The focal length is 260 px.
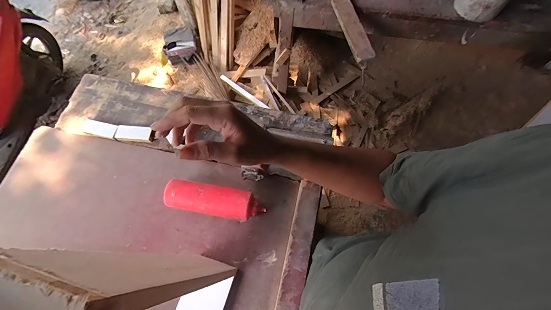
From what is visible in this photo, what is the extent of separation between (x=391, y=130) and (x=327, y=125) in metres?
1.185

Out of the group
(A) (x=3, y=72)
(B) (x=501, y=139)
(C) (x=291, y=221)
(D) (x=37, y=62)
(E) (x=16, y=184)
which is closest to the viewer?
(B) (x=501, y=139)

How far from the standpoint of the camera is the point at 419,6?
1116 millimetres

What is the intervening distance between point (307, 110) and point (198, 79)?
87.2 centimetres

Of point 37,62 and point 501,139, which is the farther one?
point 37,62

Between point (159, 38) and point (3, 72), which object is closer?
point (3, 72)

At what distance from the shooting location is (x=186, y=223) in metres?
0.668

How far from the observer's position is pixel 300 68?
1988 mm

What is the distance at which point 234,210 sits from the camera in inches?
24.29

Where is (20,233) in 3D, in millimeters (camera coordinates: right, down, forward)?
(-615, 190, 626)

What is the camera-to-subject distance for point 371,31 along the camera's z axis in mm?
1216

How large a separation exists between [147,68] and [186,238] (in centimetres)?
182.8

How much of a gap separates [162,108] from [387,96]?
162.6 cm

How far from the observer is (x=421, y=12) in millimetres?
1127

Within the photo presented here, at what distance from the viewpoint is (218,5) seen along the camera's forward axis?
1.622 metres

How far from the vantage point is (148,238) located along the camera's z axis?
0.649 metres

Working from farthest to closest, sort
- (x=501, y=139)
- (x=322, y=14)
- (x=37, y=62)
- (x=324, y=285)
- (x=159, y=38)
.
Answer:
(x=159, y=38), (x=37, y=62), (x=322, y=14), (x=324, y=285), (x=501, y=139)

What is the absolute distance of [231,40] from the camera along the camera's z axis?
1.779m

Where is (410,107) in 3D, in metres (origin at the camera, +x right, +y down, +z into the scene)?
(0.941, -0.333, 1.806)

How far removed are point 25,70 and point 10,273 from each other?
2.257 metres

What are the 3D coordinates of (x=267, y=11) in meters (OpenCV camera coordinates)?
(-0.053, -0.962, 1.741)

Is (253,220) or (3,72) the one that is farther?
(3,72)

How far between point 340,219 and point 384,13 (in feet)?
3.610
